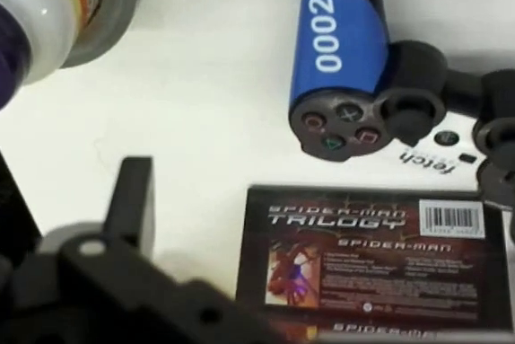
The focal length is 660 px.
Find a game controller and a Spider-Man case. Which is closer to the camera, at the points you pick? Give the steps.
Game controller: pixel (379, 93), depth: about 27.0 cm
Spider-Man case: pixel (368, 261), depth: about 34.6 cm
Comparison: 27.0 < 34.6
Closer to the camera: game controller
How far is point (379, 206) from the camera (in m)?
0.362
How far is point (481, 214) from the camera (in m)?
0.345
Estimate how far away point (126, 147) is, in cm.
38.9
